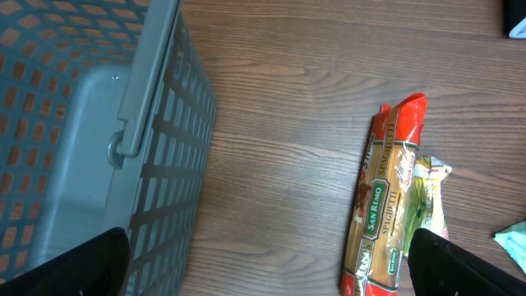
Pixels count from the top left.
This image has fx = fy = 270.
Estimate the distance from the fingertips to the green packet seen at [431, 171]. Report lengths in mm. Distance is 331 millimeters.
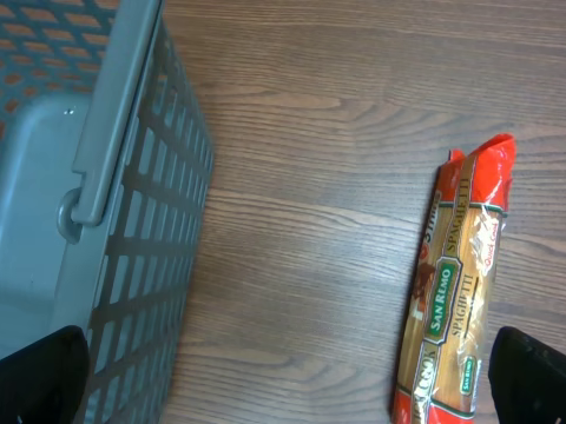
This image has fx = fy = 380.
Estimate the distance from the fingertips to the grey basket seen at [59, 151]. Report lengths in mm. Distance is 448 millimeters.
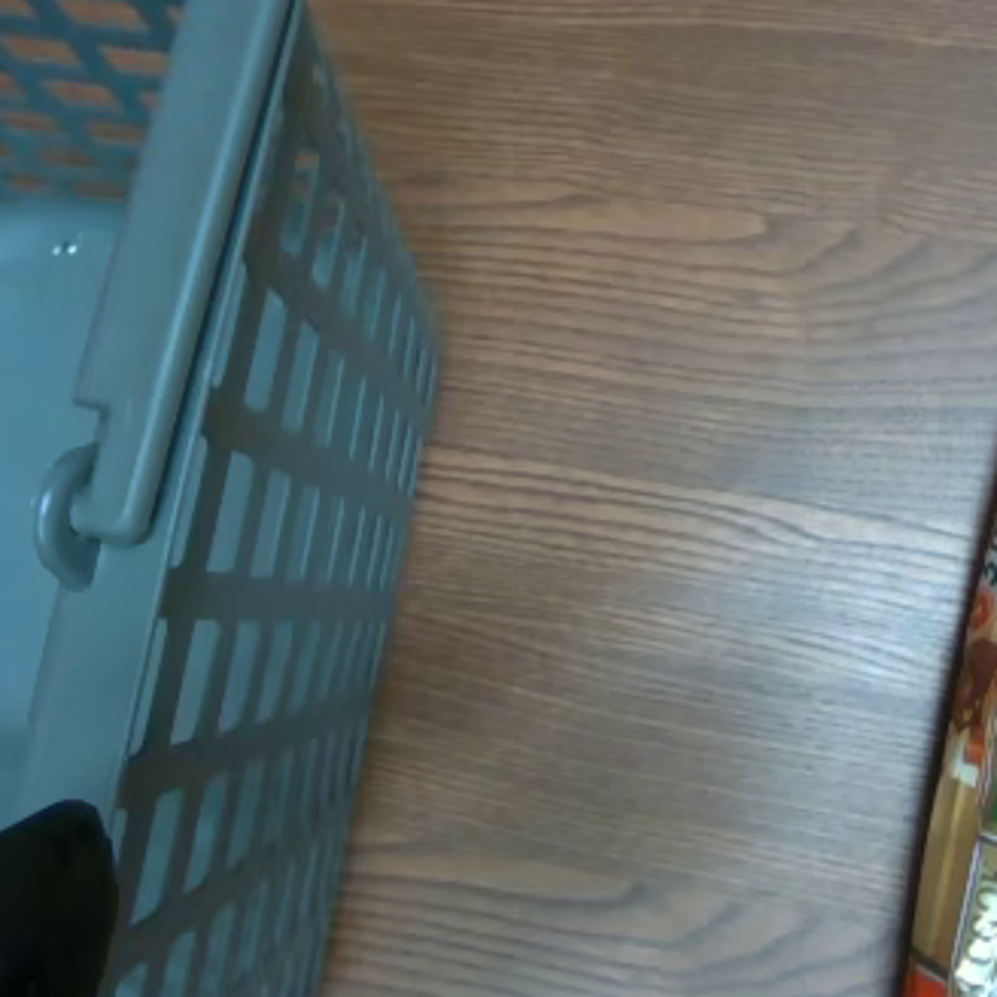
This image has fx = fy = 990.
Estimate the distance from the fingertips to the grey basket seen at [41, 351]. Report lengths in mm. Distance is 447 millimeters.
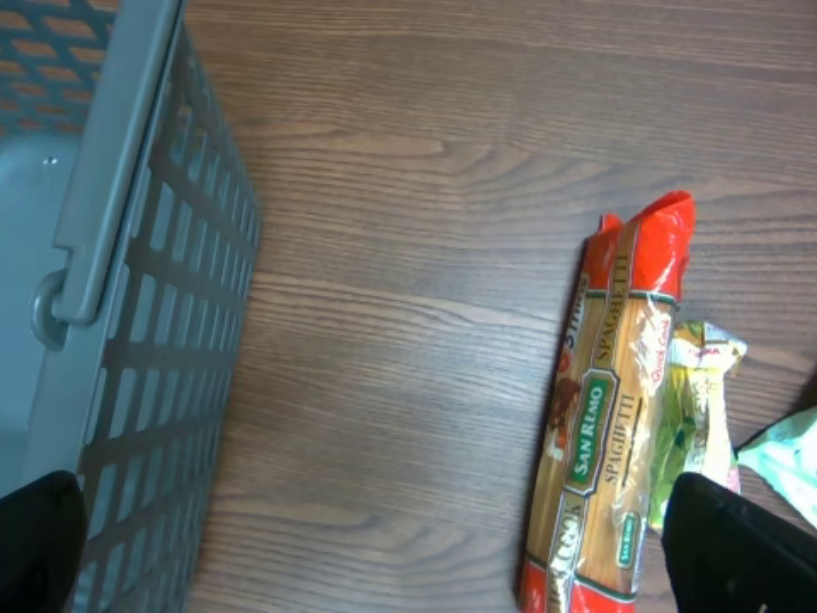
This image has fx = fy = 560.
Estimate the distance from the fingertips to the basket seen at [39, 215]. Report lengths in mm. Distance is 432 millimeters.
